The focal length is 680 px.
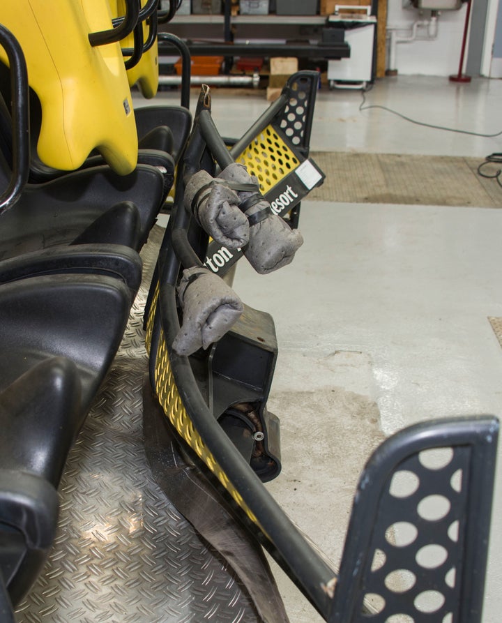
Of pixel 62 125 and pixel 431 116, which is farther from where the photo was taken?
pixel 431 116

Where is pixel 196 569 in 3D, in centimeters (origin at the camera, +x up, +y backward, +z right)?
(-41, -107, -8)

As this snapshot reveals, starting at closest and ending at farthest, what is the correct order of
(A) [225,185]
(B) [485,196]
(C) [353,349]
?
(A) [225,185], (C) [353,349], (B) [485,196]

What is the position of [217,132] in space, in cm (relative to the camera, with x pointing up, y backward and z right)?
(34, -128, -6)

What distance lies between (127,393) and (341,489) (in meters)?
0.52

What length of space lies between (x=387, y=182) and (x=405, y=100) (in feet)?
7.02

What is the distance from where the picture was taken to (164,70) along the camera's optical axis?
556cm

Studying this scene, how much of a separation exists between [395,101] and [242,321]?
4290 millimetres

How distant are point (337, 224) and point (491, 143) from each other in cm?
173

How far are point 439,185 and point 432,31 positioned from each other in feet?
11.3

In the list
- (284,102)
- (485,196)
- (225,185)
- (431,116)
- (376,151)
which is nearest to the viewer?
(225,185)

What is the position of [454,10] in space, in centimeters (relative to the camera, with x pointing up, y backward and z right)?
(267, -603, 180)

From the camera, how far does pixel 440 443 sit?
0.50 m

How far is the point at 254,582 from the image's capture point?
1.02 metres

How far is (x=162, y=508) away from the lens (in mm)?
1168

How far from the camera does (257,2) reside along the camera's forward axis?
5652 millimetres

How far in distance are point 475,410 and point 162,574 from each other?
1002 mm

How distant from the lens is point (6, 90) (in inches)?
61.4

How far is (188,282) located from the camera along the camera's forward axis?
961 millimetres

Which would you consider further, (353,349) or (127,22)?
(353,349)

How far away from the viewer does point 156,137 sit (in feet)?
5.61

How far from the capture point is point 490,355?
6.56ft

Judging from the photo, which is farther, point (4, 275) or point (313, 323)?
point (313, 323)
